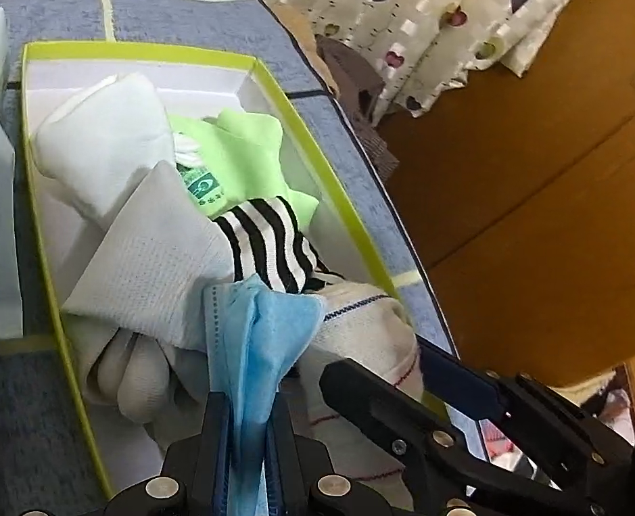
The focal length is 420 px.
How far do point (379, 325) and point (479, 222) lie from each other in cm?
85.4

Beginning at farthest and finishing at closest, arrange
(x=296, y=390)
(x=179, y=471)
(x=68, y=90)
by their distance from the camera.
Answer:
(x=68, y=90), (x=296, y=390), (x=179, y=471)

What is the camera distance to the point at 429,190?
1.00m

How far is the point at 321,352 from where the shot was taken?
142 millimetres

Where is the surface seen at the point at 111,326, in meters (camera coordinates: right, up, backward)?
(-0.066, -0.021, -0.120)

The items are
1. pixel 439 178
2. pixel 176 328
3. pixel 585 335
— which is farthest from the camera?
pixel 439 178

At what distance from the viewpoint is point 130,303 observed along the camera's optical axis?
11.9cm

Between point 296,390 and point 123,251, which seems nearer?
point 123,251

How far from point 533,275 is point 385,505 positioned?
0.90m

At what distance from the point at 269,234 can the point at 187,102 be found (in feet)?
0.44

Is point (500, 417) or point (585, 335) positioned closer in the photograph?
point (500, 417)

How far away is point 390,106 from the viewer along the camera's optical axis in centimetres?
96.1

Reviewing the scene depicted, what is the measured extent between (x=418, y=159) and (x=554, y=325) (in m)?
0.51

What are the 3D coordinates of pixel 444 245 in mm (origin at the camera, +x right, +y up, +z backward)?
(316, 34, -998)

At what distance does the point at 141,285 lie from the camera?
0.399ft

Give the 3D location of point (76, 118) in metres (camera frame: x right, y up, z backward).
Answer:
(-0.091, 0.058, -0.137)

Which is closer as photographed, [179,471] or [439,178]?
[179,471]

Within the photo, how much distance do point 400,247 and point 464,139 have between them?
752mm

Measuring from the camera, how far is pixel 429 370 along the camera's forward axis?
17.3 cm

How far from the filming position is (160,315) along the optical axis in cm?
12.1

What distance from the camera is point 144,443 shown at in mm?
134

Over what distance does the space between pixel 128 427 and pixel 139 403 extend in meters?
0.02

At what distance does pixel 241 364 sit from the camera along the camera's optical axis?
0.333 feet
